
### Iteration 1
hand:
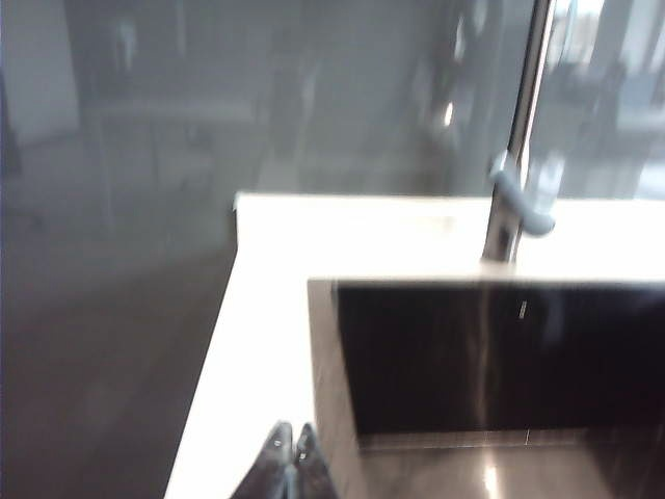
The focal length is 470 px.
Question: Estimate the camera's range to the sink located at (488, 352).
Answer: approx. 21.9 inches


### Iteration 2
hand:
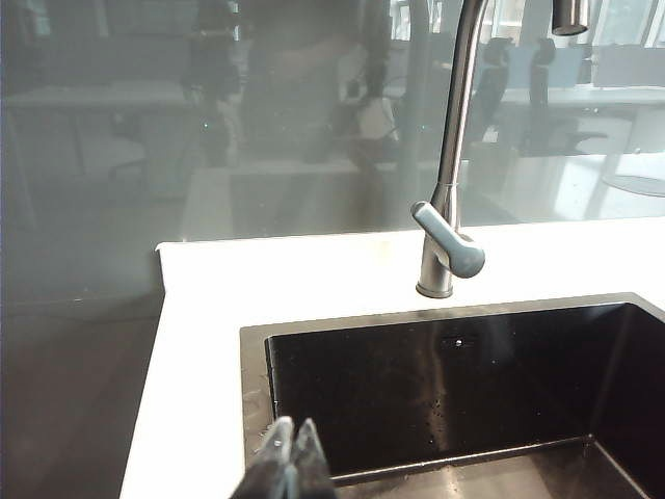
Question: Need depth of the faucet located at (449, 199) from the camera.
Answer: approx. 21.6 inches

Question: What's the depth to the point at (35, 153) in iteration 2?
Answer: approx. 20.5 inches

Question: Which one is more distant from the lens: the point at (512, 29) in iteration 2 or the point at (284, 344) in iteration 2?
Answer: the point at (512, 29) in iteration 2

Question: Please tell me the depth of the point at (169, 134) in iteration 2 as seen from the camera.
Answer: approx. 21.4 inches

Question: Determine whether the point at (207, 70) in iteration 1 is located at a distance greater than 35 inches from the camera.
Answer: no

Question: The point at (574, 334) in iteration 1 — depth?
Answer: approx. 21.9 inches

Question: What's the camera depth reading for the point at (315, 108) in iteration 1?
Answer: approx. 23.7 inches

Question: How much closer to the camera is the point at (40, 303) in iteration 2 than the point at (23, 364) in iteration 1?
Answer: 3.7 inches

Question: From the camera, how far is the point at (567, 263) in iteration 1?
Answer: approx. 24.6 inches

